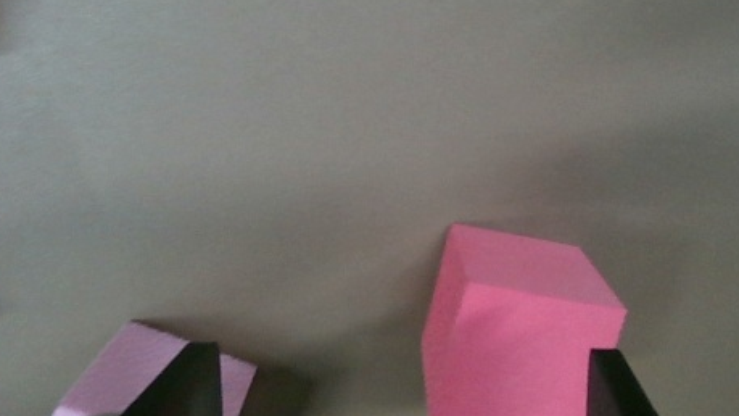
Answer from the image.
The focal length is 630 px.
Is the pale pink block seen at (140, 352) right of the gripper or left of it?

left

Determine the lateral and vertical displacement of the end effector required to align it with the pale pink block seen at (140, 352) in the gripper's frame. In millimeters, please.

114 to the left, then 31 down

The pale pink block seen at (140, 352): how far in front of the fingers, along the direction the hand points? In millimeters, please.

86

